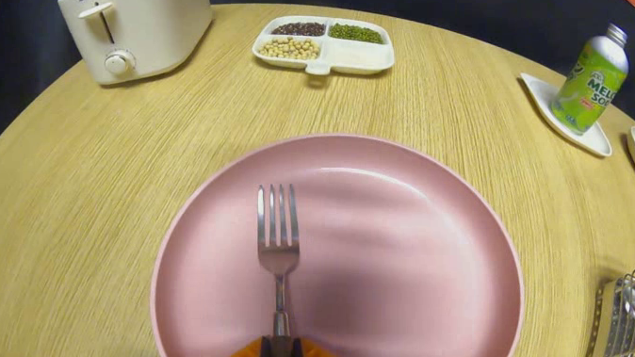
front-most of the fork @ (x=278, y=244), the toaster @ (x=137, y=18) ... The fork
the pink plate @ (x=390, y=262) depth (from camera) ... 17.9 cm
viewer distance to the wooden table @ (x=50, y=226) ... 18.6 cm
larger camera distance the spot at pixel (x=225, y=75) or the spot at pixel (x=48, y=196) ... The spot at pixel (x=225, y=75)
the fork @ (x=278, y=244)–the toaster @ (x=137, y=18) distance ... 29.1 cm
estimated depth of the spot at pixel (x=214, y=262) ... 17.0 cm
